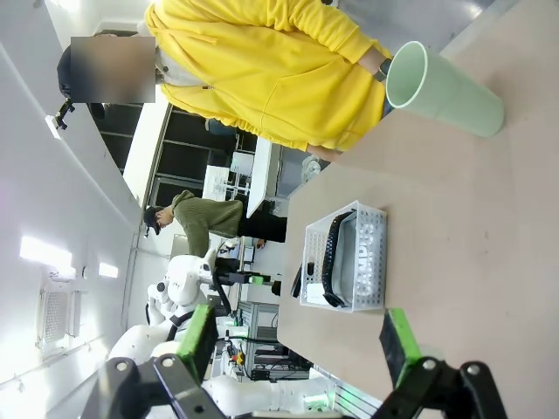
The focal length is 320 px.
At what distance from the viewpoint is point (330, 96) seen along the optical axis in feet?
2.31

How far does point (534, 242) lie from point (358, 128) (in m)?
0.57

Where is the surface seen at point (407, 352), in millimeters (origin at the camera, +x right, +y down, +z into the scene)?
(47, 47, 100)

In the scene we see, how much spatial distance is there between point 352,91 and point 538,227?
1.831ft

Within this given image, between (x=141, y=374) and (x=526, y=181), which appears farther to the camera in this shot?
(x=526, y=181)

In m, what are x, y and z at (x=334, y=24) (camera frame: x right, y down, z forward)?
(0.125, -0.406, 0.569)

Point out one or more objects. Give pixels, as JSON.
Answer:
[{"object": "pouch", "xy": [346, 257]}]

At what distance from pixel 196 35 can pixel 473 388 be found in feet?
2.47

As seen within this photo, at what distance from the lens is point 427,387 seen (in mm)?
80

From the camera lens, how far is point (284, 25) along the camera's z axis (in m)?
0.60

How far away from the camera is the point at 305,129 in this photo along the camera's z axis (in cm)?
76.7

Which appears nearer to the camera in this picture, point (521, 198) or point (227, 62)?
point (521, 198)

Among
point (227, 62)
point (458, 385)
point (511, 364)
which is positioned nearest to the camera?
point (458, 385)

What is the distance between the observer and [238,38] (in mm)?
620

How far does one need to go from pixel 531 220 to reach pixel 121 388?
1.196 feet

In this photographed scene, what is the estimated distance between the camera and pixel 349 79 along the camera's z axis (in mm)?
687

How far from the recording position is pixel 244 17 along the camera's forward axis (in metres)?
0.59

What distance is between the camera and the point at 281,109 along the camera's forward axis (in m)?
0.73
